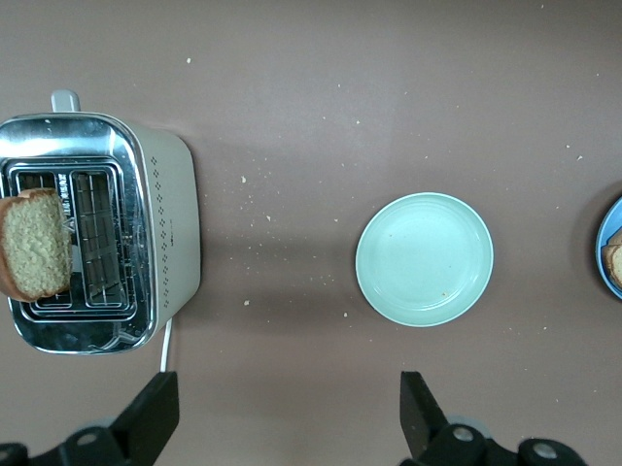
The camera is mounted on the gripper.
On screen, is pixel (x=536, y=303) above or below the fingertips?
above
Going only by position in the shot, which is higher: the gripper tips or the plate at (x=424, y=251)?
the plate at (x=424, y=251)
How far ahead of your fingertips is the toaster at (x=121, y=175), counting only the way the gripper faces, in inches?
8.2 inches
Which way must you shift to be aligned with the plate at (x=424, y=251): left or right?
right
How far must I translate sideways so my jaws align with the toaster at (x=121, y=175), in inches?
left: 6.9 inches
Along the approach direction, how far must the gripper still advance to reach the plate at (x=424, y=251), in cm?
39.1 centimetres
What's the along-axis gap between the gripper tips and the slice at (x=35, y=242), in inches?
7.8 inches
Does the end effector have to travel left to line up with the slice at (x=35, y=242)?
yes
